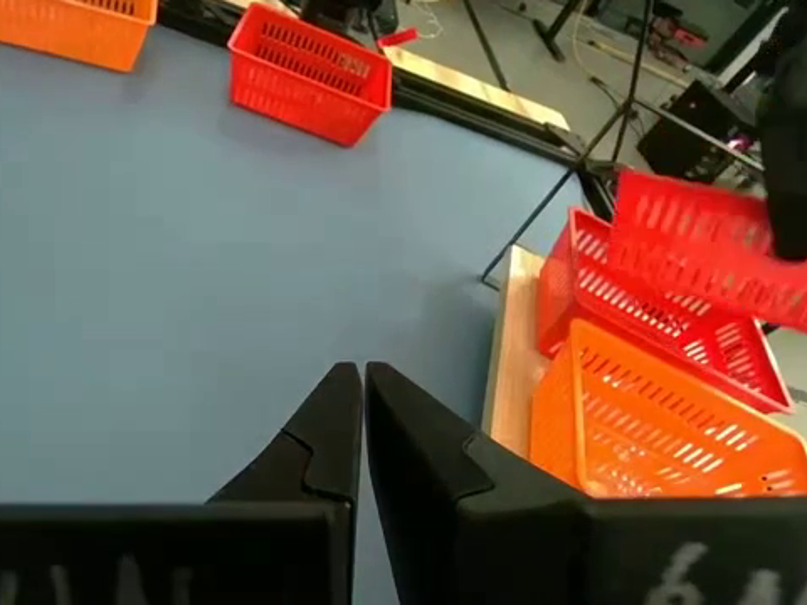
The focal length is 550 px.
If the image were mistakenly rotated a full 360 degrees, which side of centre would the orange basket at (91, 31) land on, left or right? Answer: Left.
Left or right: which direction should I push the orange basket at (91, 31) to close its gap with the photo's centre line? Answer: Right.
